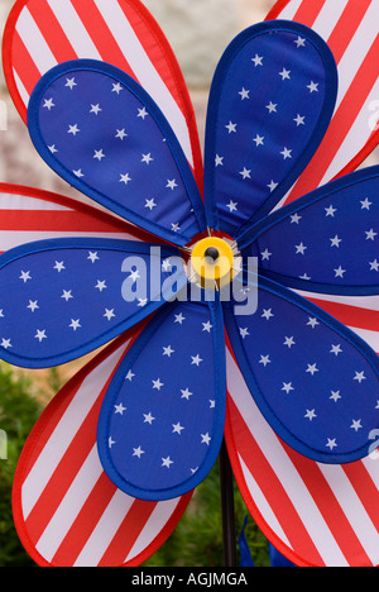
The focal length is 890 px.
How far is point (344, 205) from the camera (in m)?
0.539
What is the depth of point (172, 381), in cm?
54.8
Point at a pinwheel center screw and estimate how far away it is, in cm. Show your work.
Position in the image: (212, 262)
Endpoints: (209, 287), (216, 237)
Span in the image = √((216 - 209)² + (287 - 237)²) = 50 px
True span ≈ 3.1 cm
Distance from the camera = focal length · true span / span in the image = 890 · 3.1 / 50 = 55.2 cm
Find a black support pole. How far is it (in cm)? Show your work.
Position in the image: (228, 509)
Endpoints: (224, 440), (230, 567)
Span in the image = √((230 - 224)² + (567 - 440)²) = 127 px
True span ≈ 8.5 cm
Distance from the camera = focal length · true span / span in the image = 890 · 8.5 / 127 = 59.6 cm
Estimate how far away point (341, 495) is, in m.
0.565
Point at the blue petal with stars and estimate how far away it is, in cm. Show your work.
Position in the image: (265, 119)
Endpoints: (228, 230), (296, 23)
Span in the image = √((296 - 228)² + (230 - 23)²) = 218 px
True span ≈ 13.2 cm
Distance from the camera = focal length · true span / span in the image = 890 · 13.2 / 218 = 53.9 cm
